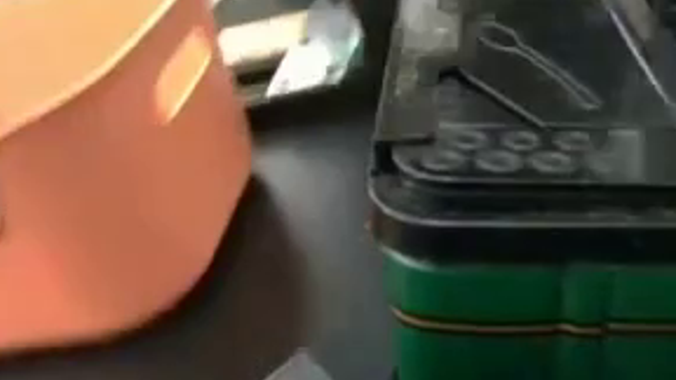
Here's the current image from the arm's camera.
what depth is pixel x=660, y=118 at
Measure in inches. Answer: Looks like 2.5 in.
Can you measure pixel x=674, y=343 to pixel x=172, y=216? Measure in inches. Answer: 12.0 in or so.
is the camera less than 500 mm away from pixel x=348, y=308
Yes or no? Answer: yes
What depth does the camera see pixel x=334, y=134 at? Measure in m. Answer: It's about 0.447 m away.
